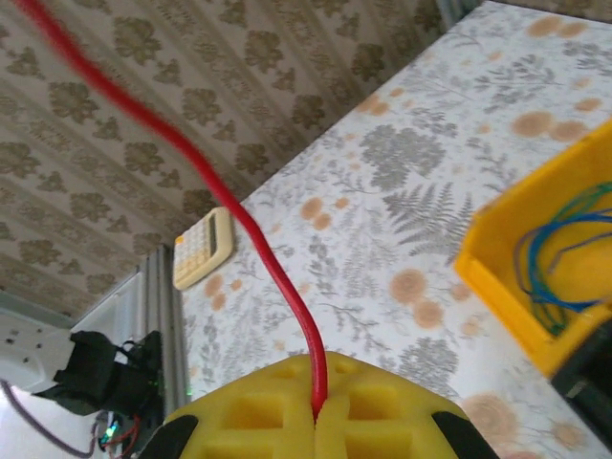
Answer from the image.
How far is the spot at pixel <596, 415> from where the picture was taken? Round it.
Its depth is about 24 cm.
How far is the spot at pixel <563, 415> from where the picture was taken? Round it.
Its depth is about 27 cm.
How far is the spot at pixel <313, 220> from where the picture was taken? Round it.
Its depth is about 56 cm.
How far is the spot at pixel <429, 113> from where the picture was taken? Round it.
Its depth is about 54 cm.
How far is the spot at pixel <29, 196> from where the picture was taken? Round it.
Its depth is about 64 cm.
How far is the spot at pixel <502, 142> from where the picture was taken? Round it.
Its depth is about 44 cm.
